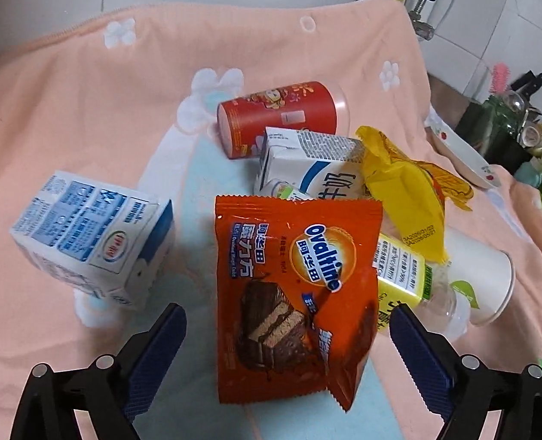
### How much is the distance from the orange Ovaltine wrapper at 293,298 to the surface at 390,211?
0.079 m.

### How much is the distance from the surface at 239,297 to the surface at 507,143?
0.720 m.

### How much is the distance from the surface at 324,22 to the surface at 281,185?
0.280 m.

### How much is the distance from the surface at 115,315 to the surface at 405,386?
0.197 m.

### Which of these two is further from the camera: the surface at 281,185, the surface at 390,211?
The surface at 281,185.

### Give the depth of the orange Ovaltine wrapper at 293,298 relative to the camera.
0.122 m.

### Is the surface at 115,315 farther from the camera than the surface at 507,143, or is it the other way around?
The surface at 507,143.

